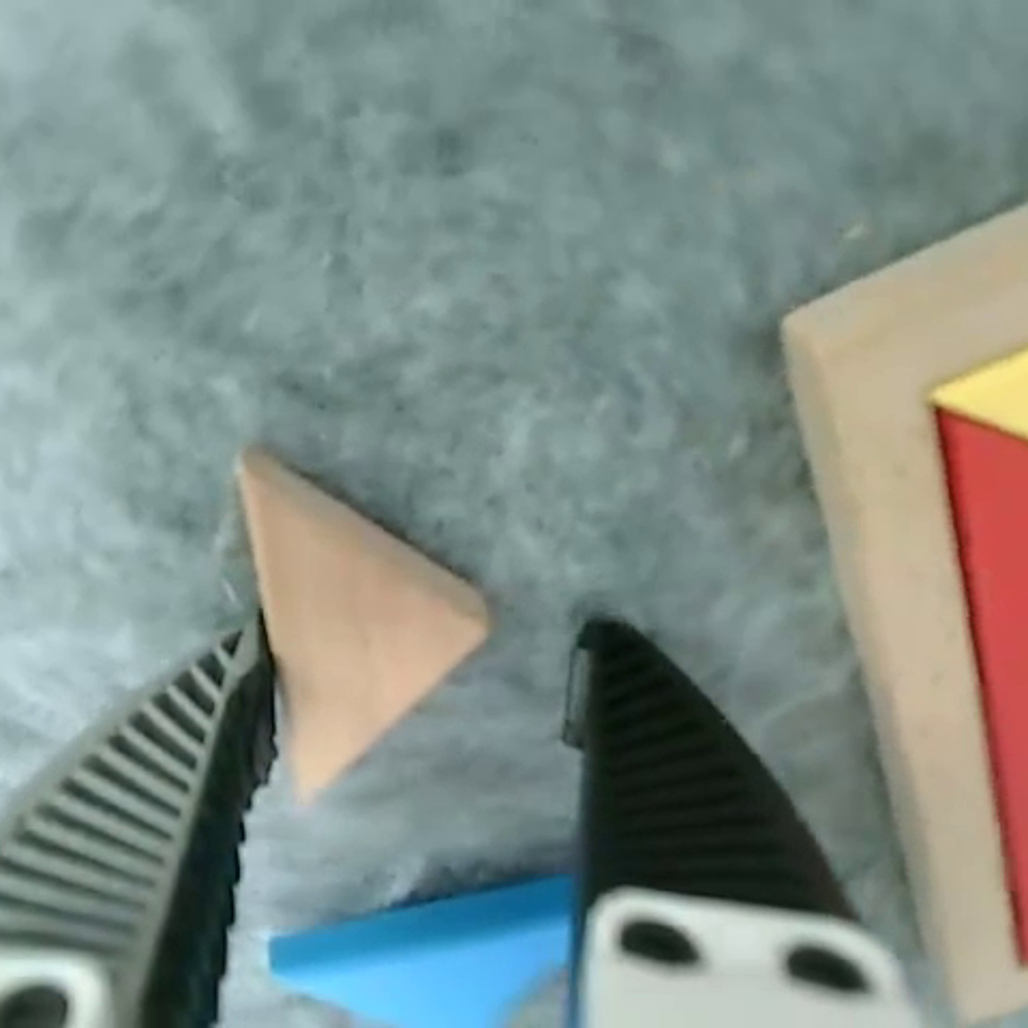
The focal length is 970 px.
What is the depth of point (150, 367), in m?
0.100
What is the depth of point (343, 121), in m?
0.090
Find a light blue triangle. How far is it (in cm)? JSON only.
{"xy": [437, 943], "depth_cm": 13.3}
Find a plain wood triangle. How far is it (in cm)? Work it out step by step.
Position in the image: (352, 622)
Endpoints: (267, 627), (479, 591)
Span in the image = sqrt((479 - 267)**2 + (627 - 591)**2) = 215 px
Actual span ~ 2.5 cm
Distance = focal length * actual span / span in the image = 970 * 2.5 / 215 = 11.3 cm
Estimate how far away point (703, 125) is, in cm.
9.3
